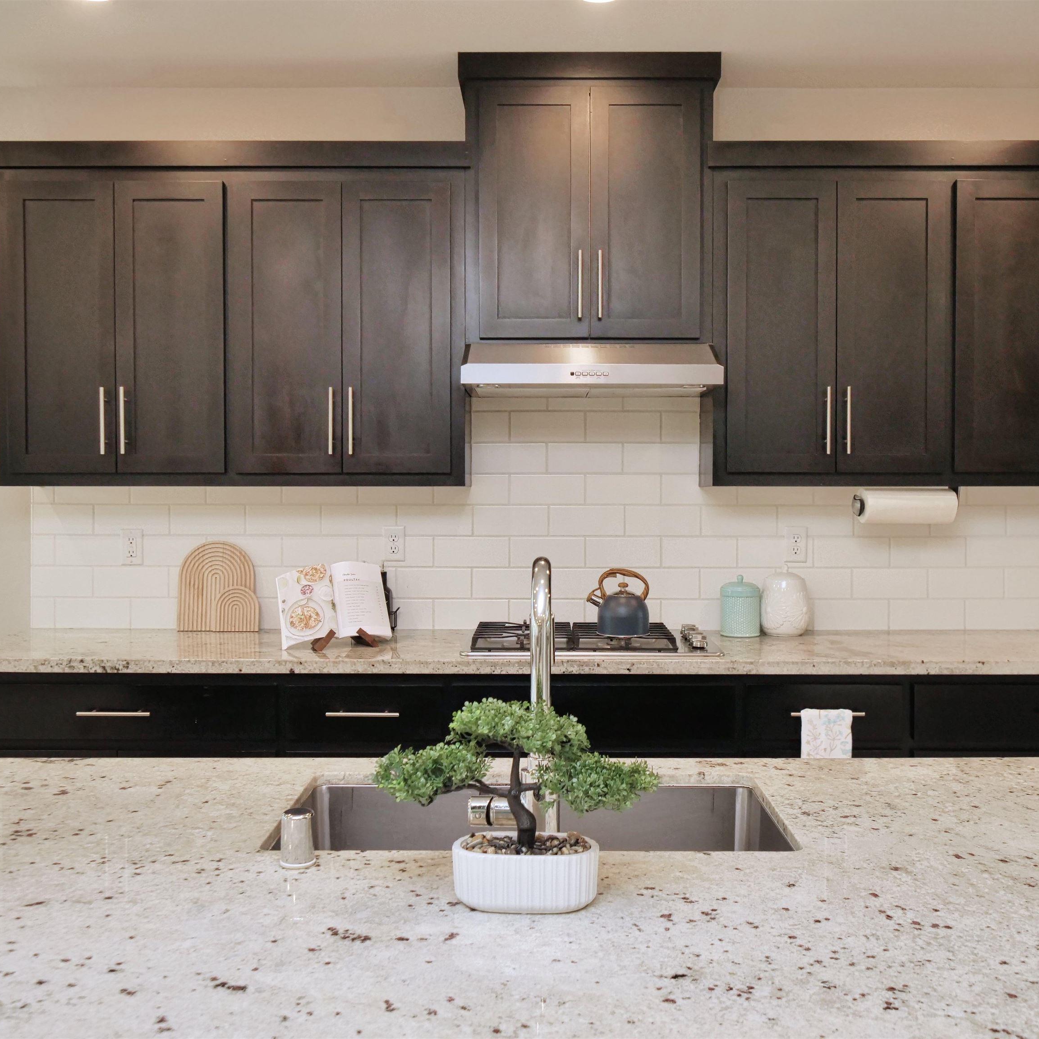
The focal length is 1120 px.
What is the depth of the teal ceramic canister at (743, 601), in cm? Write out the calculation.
Opposite edges: (741, 574), (741, 637)
Real size ≈ 20.5 cm
Size in the image = 637 - 574 = 63 px
Depth = focal length × real size / size in the image = 1120 × 20.5 / 63 = 364.4 cm
